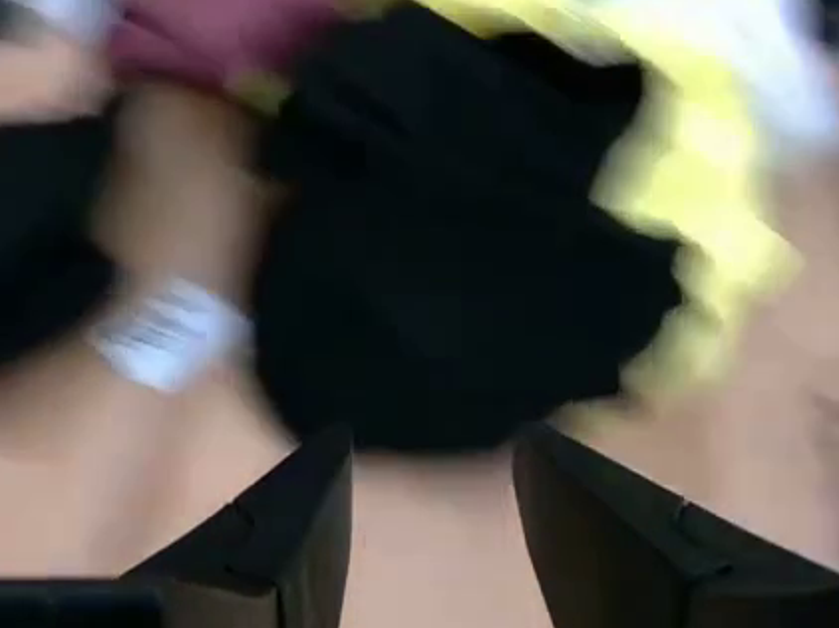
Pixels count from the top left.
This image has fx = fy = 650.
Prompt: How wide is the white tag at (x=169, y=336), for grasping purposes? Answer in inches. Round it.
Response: Something like 2 in.

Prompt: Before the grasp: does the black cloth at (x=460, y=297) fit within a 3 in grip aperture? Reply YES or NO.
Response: NO

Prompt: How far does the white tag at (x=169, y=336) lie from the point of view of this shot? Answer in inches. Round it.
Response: The white tag at (x=169, y=336) sits about 11 in away.

